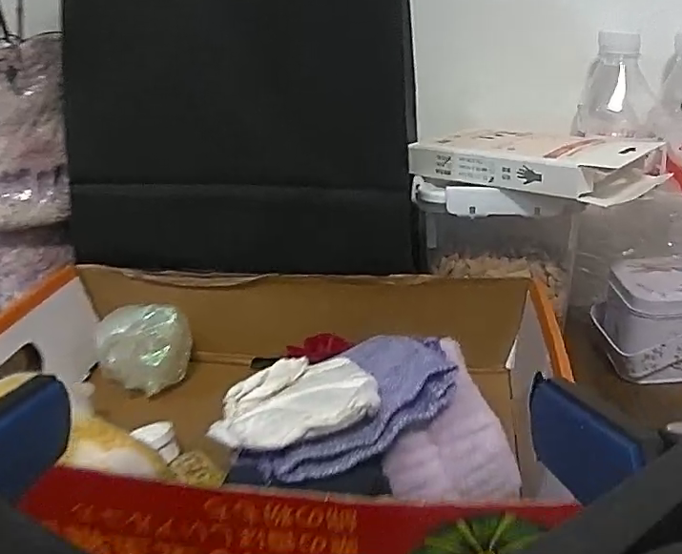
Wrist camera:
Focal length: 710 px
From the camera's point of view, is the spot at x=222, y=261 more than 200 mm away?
yes
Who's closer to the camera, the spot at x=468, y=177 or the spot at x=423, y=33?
Should be the spot at x=468, y=177.
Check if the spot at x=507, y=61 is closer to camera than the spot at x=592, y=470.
no
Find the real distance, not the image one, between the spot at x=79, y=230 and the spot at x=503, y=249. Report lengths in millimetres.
Looks like 310 mm.
